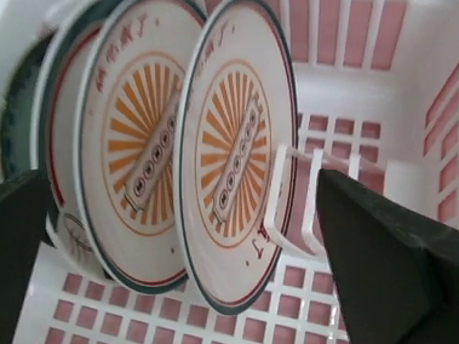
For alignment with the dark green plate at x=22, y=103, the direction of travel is left.
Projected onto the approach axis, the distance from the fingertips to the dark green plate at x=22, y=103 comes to 8.6 centimeters.
